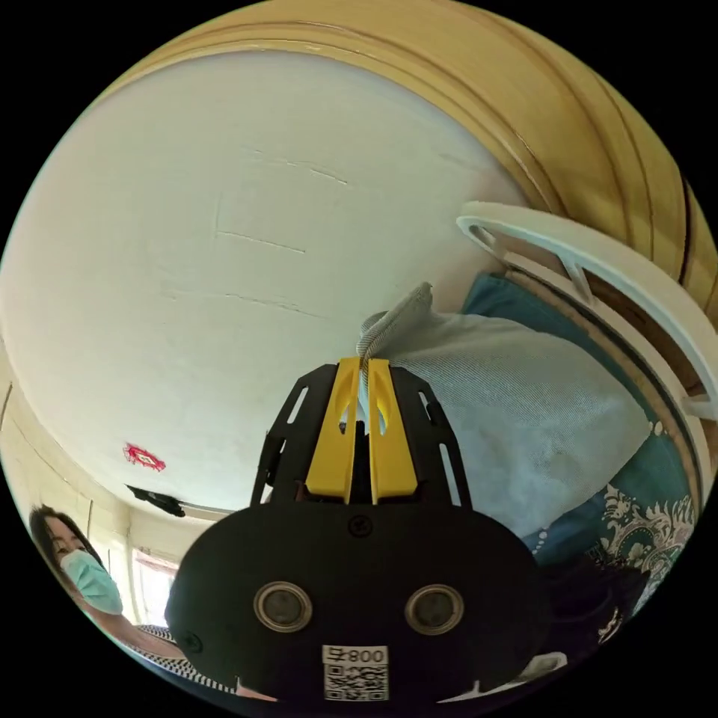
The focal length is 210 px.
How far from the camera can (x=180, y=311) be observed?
1.057ft

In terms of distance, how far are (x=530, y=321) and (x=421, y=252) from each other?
0.907 ft

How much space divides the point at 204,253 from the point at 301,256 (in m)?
0.18

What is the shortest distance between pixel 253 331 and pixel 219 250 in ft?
0.57

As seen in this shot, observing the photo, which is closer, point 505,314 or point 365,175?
point 365,175

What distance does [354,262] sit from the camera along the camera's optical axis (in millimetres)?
360

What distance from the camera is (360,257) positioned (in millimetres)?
356

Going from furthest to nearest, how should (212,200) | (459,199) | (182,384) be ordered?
(182,384), (459,199), (212,200)

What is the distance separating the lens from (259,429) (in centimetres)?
60.5

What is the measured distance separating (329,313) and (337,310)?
0.70 inches

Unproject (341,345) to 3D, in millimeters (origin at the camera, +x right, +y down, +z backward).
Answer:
(-48, -41, -473)

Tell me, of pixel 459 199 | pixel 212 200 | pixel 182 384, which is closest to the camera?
pixel 212 200

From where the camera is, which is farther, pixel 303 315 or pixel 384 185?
pixel 303 315

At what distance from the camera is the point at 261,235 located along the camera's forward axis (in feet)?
0.95

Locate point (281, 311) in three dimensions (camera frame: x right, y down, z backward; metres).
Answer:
(-0.159, -0.103, -0.388)

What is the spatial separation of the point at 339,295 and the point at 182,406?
0.55 metres

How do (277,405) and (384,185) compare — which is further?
(277,405)

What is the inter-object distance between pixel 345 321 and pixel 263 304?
0.17 meters

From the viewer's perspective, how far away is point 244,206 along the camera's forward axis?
0.25 metres

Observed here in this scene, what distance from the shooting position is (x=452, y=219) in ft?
1.09

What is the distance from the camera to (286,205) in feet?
0.88

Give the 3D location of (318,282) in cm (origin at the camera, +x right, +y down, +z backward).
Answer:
(-8.3, -15.2, -36.9)

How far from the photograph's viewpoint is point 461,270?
414 mm
